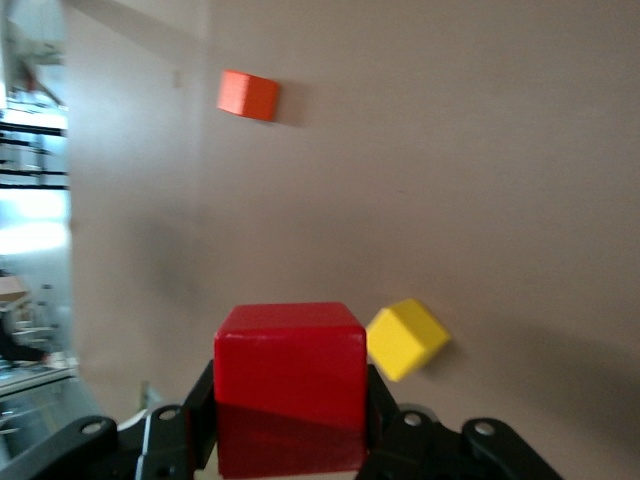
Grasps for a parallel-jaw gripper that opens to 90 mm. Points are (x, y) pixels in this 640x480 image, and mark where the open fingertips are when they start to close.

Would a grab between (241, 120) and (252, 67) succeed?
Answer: Yes

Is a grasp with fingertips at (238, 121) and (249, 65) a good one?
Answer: Yes

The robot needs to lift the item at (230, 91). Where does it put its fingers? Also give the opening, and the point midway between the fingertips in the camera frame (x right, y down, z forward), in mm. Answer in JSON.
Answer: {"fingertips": [[245, 66], [254, 132]], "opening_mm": 86, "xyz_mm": [-93, -182, 494]}

